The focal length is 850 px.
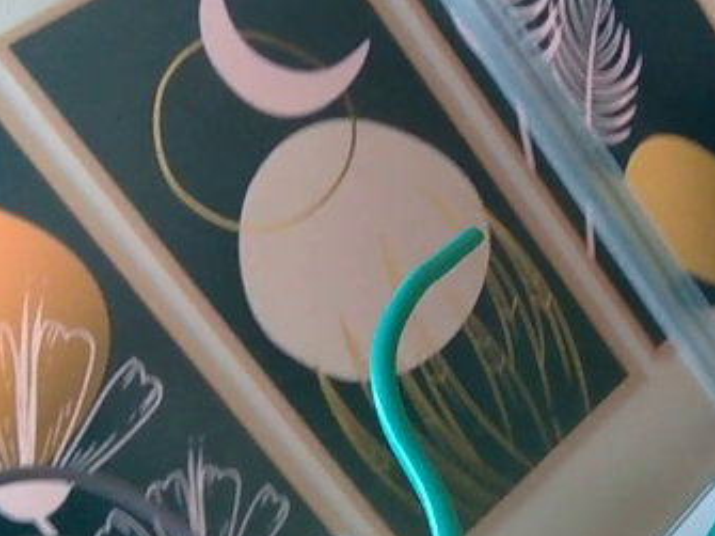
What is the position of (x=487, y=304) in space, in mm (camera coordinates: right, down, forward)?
(134, 38, 857)

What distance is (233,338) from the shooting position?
78.0 centimetres

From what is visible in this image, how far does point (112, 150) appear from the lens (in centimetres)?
76.3

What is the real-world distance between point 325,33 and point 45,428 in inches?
17.36

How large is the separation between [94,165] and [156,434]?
24.0cm

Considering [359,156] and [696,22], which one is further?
[359,156]

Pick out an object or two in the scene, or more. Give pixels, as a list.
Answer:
- green cable (391, 398)

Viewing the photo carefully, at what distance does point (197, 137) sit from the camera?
0.79 m

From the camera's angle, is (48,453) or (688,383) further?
(688,383)

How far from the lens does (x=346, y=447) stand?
0.80 meters

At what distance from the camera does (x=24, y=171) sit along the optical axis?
74.0 centimetres

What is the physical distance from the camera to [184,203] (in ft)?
2.55

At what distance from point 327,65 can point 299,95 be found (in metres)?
0.04

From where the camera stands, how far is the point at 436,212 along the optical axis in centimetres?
85.1

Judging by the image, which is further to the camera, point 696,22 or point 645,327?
point 645,327

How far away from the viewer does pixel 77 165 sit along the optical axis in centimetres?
75.4

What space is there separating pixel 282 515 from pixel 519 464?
24.7 centimetres

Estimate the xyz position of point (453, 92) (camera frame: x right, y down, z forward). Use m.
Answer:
(0.100, -0.179, 0.867)
